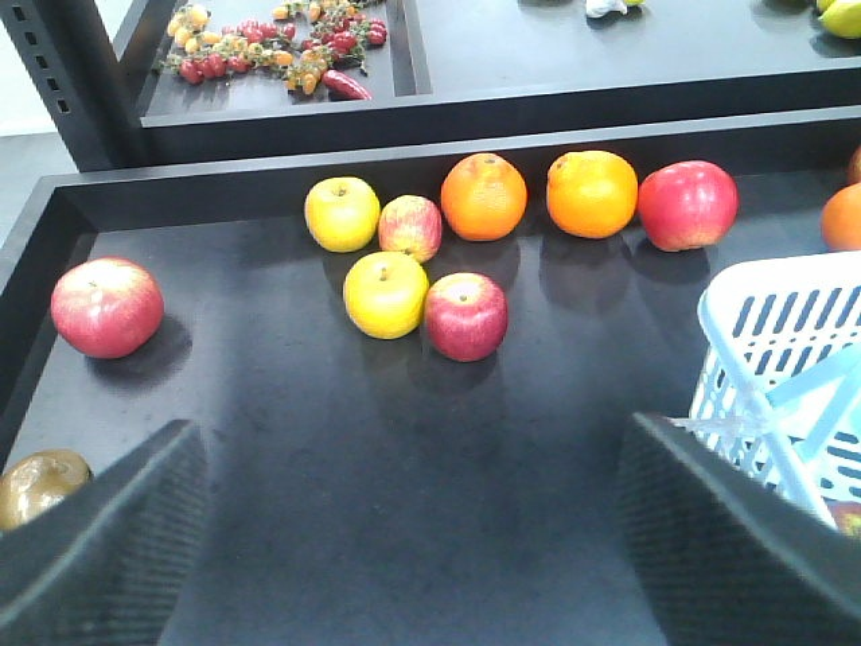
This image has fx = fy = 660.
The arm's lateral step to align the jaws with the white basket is 0.21 m right.
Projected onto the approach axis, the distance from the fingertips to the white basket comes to 0.24 m.
